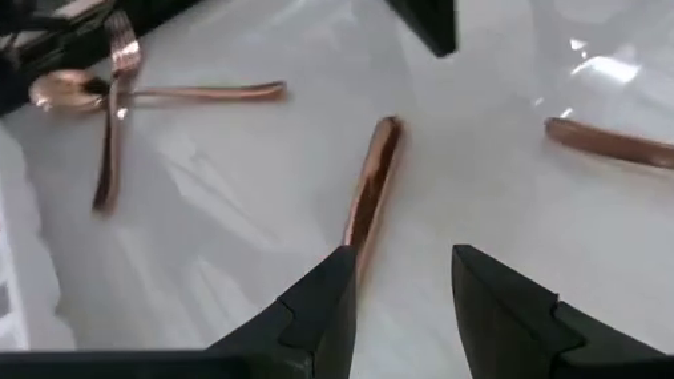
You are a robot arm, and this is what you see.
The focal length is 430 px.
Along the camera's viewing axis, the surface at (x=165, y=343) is 19.0 centimeters out.
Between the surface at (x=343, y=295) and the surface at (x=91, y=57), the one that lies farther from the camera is the surface at (x=91, y=57).
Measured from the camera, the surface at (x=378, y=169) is 21.0 centimeters away.
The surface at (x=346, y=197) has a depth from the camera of 20.9 centimeters.
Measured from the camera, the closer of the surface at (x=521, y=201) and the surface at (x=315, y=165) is the surface at (x=521, y=201).
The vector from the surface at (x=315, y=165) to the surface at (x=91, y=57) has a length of 26.1 centimeters.
